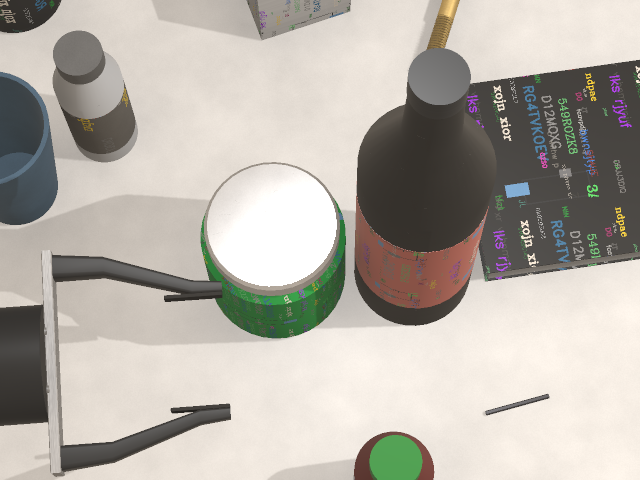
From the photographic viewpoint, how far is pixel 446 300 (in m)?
0.999

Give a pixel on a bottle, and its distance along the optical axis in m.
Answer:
(422, 196), 0.839 m

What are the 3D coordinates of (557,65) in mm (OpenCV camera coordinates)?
(162, -119, 1093)

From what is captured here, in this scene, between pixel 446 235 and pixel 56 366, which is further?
pixel 56 366

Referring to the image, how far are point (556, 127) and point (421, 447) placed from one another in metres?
0.252

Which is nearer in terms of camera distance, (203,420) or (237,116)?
(203,420)

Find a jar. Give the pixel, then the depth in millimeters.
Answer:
(275, 249), 945 millimeters

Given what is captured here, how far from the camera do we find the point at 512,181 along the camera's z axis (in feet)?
3.434

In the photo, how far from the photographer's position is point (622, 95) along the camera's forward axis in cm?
106.6

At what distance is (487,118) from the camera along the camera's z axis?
1061mm

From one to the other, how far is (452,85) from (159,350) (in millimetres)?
349

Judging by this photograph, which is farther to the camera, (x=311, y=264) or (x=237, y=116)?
(x=237, y=116)

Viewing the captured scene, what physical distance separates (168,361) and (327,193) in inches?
6.45

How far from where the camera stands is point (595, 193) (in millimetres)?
1043

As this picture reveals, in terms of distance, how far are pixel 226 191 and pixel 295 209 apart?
43 mm

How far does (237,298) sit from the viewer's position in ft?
3.154

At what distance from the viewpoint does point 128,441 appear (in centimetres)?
92.0

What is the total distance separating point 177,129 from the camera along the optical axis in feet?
3.545

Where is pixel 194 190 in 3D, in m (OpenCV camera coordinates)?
(-0.084, -0.033, 1.066)
